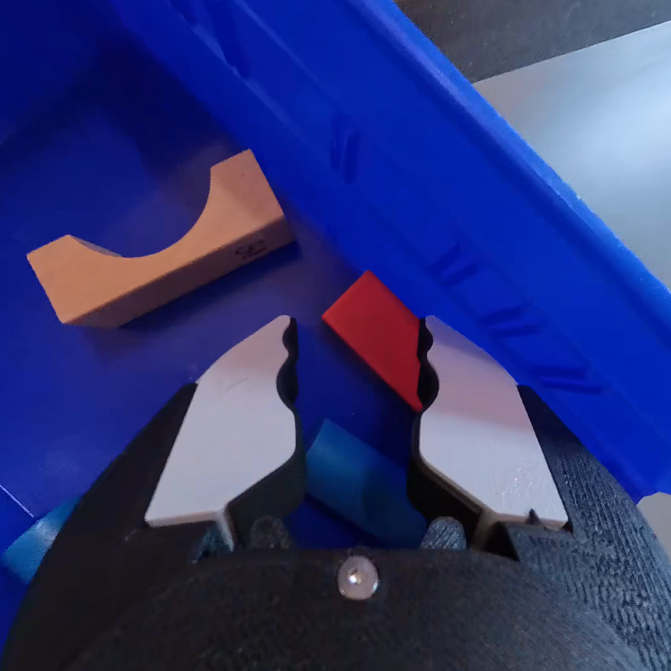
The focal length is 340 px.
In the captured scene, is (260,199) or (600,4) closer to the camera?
(260,199)

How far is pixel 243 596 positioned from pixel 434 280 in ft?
0.322

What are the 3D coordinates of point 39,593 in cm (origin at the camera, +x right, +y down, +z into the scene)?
(-4.4, 3.9, 5.4)

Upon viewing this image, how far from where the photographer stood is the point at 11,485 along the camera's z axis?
0.531 ft

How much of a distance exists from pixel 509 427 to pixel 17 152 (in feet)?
0.748

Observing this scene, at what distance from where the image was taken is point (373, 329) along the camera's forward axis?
0.489 feet

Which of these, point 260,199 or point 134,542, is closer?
point 134,542

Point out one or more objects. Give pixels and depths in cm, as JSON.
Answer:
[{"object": "blue bin", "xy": [393, 120], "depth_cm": 7.6}, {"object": "flat red block", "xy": [373, 339], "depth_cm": 14.9}]

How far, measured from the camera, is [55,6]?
0.477ft

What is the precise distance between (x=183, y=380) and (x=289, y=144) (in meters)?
0.110

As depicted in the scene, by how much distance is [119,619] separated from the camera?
4.7cm

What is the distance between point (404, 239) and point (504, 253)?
37 millimetres

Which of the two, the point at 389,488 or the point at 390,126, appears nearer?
the point at 390,126

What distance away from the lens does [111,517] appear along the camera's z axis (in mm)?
63

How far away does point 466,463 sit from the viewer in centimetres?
6.9

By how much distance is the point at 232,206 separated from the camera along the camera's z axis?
13.3 centimetres

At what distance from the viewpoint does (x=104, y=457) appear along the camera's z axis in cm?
16.2

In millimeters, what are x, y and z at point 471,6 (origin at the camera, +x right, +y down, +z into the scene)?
(67, -160, 166)
